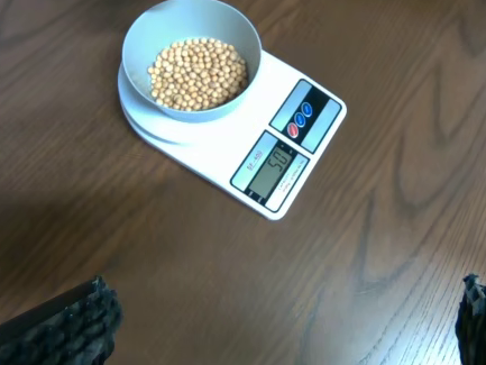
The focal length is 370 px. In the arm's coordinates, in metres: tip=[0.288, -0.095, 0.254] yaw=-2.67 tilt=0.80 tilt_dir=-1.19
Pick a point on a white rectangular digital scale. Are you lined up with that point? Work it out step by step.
White rectangular digital scale: pixel (255, 149)
Where the gripper would land, going straight down: (262, 305)
Error right in the image ≈ -0.013 m
Error up in the image ≈ 0.146 m
Image right, in the arm's axes = (cos(yaw), sin(yaw)) = (cos(-2.67), sin(-2.67)) = (-0.891, -0.454)
Image up, in the arm's axes = (-sin(yaw), cos(yaw)) = (0.454, -0.891)
Move = error right × image right + error up × image up = -0.013 × (-0.891, -0.454) + 0.146 × (0.454, -0.891) = (0.078, -0.124) m
Goal = tip + move = (0.288, -0.095) + (0.078, -0.124) = (0.366, -0.219) m
Distance to move = √(0.078² + (-0.124)²) = 0.146 m
Lined up (within 0.02 m)? 0.146 ≥ 0.02, so no
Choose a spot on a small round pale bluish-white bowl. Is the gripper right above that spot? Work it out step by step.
Small round pale bluish-white bowl: pixel (184, 18)
Where the gripper would land, going straight down: (262, 305)
Error right in the image ≈ -0.087 m
Error up in the image ≈ 0.257 m
Image right, in the arm's axes = (cos(yaw), sin(yaw)) = (cos(-2.67), sin(-2.67)) = (-0.891, -0.454)
Image up, in the arm's axes = (-sin(yaw), cos(yaw)) = (0.454, -0.891)
Move = error right × image right + error up × image up = -0.087 × (-0.891, -0.454) + 0.257 × (0.454, -0.891) = (0.194, -0.189) m
Goal = tip + move = (0.288, -0.095) + (0.194, -0.189) = (0.482, -0.284) m
Distance to move = √(0.194² + (-0.189)²) = 0.271 m
Lined up (within 0.02 m)? 0.271 ≥ 0.02, so no
